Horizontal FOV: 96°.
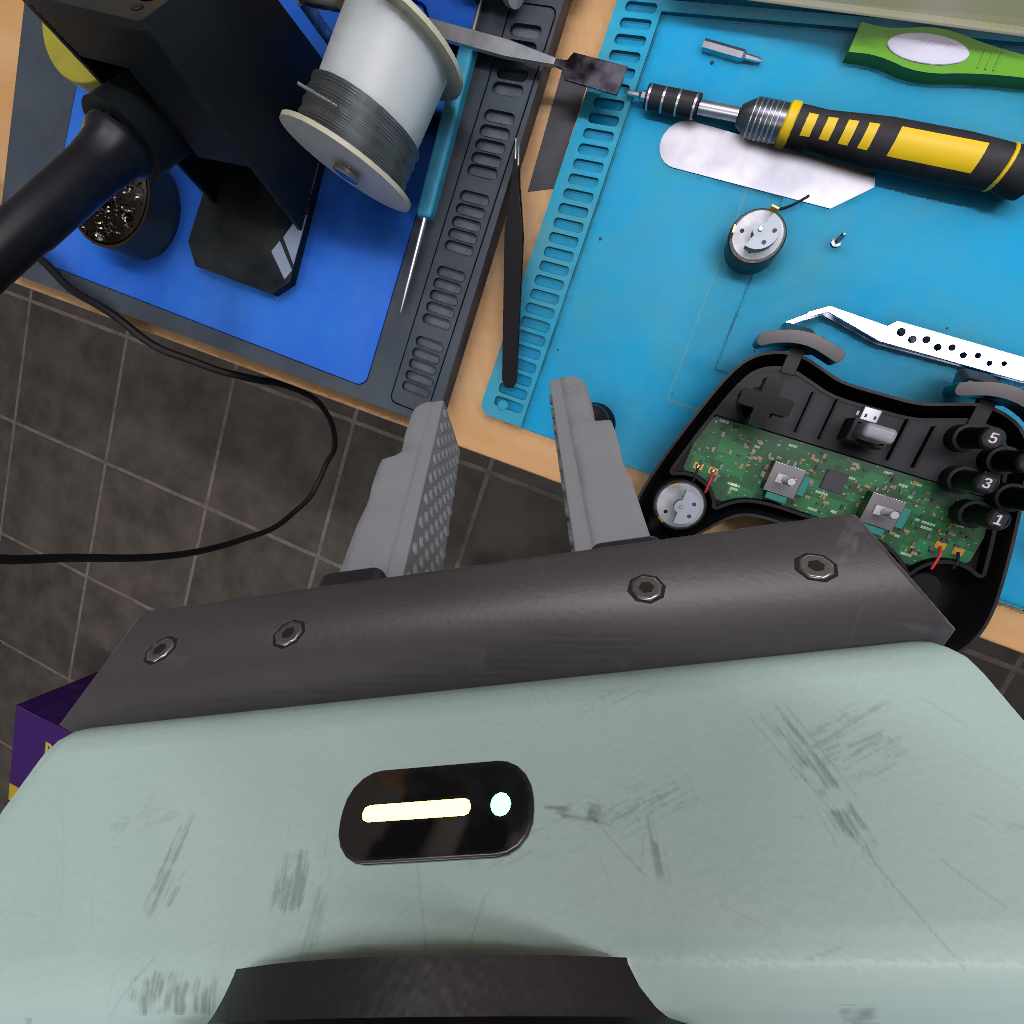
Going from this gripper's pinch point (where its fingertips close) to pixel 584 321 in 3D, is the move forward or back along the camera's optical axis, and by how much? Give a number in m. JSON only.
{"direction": "forward", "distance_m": 0.094}

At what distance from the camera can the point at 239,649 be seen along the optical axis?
0.066m

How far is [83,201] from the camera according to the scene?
197 mm

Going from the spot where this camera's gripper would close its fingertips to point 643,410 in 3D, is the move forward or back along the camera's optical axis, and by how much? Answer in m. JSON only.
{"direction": "forward", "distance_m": 0.092}

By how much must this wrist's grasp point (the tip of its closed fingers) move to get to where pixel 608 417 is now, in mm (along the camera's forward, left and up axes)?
(80, -51, 16)

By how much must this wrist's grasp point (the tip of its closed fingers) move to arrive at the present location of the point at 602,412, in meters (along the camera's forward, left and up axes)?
(0.079, -0.048, 0.019)

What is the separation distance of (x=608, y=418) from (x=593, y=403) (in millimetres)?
19

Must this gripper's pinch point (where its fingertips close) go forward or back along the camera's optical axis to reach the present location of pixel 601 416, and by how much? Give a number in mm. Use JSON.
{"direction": "forward", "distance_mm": 80}

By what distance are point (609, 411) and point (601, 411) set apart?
0.053 ft

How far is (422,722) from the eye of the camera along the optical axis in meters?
0.051

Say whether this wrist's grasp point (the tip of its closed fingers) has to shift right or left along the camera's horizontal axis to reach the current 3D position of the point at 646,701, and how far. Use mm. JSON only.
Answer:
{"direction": "right", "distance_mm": 17}

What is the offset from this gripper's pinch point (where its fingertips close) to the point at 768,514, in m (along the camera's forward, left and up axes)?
(0.066, -0.123, -0.032)

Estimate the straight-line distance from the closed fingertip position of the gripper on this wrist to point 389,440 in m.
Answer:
0.996

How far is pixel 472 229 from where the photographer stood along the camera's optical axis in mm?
245

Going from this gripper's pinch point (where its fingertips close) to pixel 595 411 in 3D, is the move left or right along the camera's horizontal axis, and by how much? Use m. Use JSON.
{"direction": "right", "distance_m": 0.045}

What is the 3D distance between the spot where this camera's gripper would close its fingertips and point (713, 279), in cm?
15.3

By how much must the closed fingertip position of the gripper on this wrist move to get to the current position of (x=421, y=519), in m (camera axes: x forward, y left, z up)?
(-0.045, 0.017, -0.032)

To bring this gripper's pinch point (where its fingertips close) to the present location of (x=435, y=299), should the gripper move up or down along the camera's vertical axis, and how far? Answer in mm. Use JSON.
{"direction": "up", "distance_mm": 87}

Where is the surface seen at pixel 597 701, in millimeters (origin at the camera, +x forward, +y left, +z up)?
(49, -9, -20)
